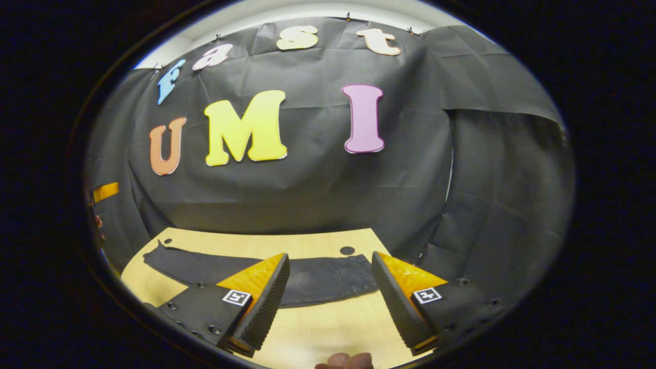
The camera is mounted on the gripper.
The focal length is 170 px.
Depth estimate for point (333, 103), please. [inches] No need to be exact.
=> 20 in
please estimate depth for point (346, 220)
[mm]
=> 657 mm
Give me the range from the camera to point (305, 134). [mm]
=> 517 mm
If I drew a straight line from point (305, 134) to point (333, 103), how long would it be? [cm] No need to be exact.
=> 16 cm
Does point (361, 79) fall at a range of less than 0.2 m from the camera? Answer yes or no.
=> no
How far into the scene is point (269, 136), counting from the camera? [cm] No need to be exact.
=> 50 cm
